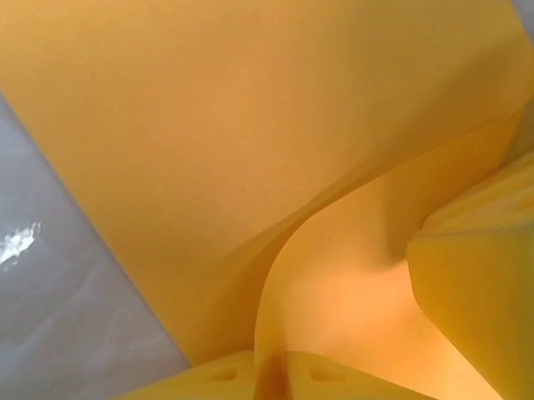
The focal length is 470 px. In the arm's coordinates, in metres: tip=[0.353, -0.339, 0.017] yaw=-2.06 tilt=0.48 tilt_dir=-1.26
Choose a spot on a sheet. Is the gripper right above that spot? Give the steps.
Sheet: pixel (255, 91)
Where the gripper would land: (274, 372)
Error right in the picture ≈ -0.005 m
Error up in the picture ≈ 0.055 m
Picture right, in the arm's axes = (cos(yaw), sin(yaw)) = (cos(-2.06), sin(-2.06)) = (-0.470, -0.883)
Picture up, in the arm's axes = (-sin(yaw), cos(yaw)) = (0.883, -0.470)
Move = error right × picture right + error up × picture up = -0.005 × (-0.470, -0.883) + 0.055 × (0.883, -0.470) = (0.051, -0.021) m
Target = tip + move = (0.353, -0.339) + (0.051, -0.021) = (0.404, -0.360) m
Distance to move = √(0.051² + (-0.021)²) = 0.055 m
Lined up (within 0.02 m)? 0.055 ≥ 0.02, so no
